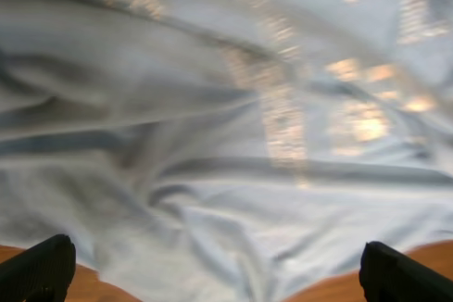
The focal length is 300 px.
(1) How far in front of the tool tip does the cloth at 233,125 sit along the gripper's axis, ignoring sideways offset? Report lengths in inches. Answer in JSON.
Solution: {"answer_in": 4.4}
